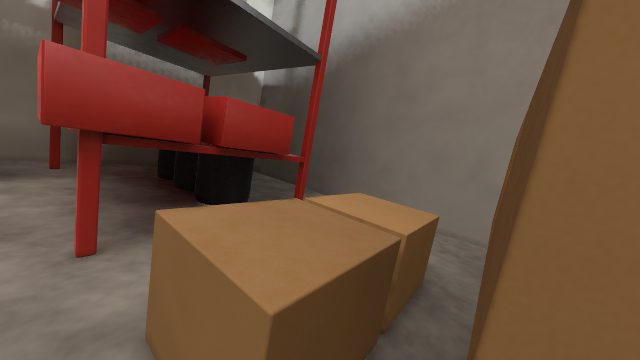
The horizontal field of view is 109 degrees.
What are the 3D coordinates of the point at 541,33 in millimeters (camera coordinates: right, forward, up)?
(1675, 1733, 1108)

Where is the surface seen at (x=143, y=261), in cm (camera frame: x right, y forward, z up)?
(-72.4, 94.0, -33.4)

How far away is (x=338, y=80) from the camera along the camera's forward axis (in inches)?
112.83

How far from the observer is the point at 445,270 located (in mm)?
1368

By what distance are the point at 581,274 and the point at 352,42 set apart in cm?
312.7

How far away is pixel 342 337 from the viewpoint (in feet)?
1.626

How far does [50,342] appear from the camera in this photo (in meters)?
0.561

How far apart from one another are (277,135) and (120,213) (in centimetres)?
102.9

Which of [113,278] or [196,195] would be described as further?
[196,195]

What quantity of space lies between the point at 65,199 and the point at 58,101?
3.520ft

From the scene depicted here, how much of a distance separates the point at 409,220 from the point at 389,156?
5.384 ft

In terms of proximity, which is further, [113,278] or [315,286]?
[113,278]

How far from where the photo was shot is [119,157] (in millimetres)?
2595

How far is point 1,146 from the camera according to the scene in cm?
197.7

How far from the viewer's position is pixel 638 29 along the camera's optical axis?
0.118 m

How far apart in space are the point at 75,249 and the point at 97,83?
63.0 cm

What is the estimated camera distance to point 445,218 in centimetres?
212.7

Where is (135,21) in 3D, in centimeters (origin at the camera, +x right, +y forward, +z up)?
(-117.0, 145.4, 100.5)

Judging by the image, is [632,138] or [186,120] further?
[186,120]

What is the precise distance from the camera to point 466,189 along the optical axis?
2026 millimetres

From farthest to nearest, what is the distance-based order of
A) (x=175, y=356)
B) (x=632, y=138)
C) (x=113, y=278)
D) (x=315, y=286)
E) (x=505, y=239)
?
(x=113, y=278)
(x=175, y=356)
(x=315, y=286)
(x=505, y=239)
(x=632, y=138)

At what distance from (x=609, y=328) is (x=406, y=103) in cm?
249.8

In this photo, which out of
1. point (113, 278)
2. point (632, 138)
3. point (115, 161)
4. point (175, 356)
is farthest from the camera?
point (115, 161)
